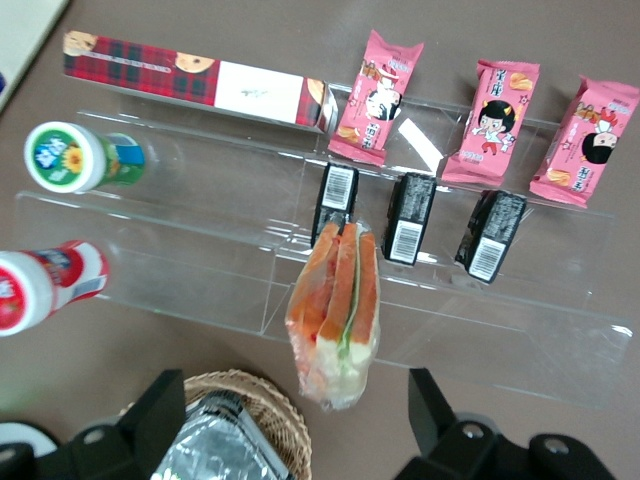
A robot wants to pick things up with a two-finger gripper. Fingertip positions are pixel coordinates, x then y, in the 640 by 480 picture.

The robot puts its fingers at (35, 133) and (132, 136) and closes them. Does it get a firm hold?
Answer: Yes

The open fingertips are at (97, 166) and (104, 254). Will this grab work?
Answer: No

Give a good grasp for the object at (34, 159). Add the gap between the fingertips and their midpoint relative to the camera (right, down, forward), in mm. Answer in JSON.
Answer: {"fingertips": [[82, 113], [85, 204]], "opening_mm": 76, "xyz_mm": [-203, -68, 322]}

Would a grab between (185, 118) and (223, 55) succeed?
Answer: Yes

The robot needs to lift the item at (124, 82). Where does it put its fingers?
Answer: [[198, 120], [209, 53]]

